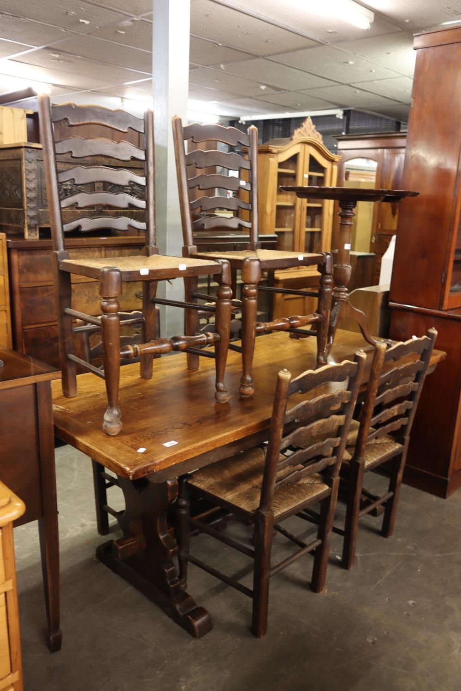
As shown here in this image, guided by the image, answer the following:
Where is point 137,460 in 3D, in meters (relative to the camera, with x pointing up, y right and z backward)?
(-0.30, -0.24, -1.50)

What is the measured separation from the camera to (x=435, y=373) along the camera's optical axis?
108 inches

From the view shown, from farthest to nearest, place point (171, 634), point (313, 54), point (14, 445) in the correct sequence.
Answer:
point (313, 54) → point (171, 634) → point (14, 445)

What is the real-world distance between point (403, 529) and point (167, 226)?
1.82 m

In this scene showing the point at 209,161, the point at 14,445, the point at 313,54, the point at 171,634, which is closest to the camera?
the point at 14,445

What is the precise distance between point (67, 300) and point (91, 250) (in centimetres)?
132

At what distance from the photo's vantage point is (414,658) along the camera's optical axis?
1766 mm

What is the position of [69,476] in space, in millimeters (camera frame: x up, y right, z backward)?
(-651, -800, -2836)

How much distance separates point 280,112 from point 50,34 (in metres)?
4.43

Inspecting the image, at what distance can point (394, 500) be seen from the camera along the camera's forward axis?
232 cm

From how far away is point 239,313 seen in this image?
15.9ft

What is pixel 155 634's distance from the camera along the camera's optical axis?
5.98 feet

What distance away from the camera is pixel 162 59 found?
108 inches

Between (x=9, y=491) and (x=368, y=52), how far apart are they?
5357 mm

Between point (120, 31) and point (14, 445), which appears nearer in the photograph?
point (14, 445)

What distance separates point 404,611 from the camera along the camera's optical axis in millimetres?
1965

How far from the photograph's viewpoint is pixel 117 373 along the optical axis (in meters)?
1.62

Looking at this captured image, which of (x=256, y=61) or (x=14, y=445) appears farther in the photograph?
(x=256, y=61)

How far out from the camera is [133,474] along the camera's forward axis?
1442 mm

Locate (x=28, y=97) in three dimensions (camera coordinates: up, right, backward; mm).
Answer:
(1554, -1262, -3564)

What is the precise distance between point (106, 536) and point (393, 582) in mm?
1143

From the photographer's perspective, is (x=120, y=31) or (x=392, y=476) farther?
(x=120, y=31)

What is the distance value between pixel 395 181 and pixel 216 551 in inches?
176
